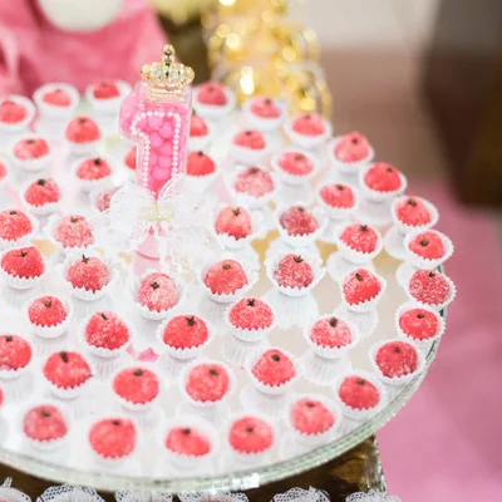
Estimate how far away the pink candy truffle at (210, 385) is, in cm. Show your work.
Opposite edges: (184, 382), (230, 382)
Real span ≈ 2.8 cm
Span in pixels = 230 - 184 = 46 px
Focal length ≈ 1610 px
Distance = focal length * real span / span in pixels = 1610 * 2.8 / 46 = 98.0 cm
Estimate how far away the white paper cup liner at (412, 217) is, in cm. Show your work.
Opposite edges: (391, 214), (438, 214)
Real span ≈ 3.3 cm
Span in pixels = 438 - 391 = 47 px
Distance = focal length * real span / span in pixels = 1610 * 3.3 / 47 = 113.0 cm
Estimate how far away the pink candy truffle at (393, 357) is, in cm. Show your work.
Opposite edges: (374, 359), (418, 359)
Real span ≈ 2.8 cm
Span in pixels = 418 - 374 = 44 px
Distance = focal length * real span / span in pixels = 1610 * 2.8 / 44 = 102.5 cm
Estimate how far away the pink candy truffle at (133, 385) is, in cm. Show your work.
Opposite edges: (112, 385), (159, 385)
Real span ≈ 2.9 cm
Span in pixels = 159 - 112 = 47 px
Distance = focal length * real span / span in pixels = 1610 * 2.9 / 47 = 99.3 cm
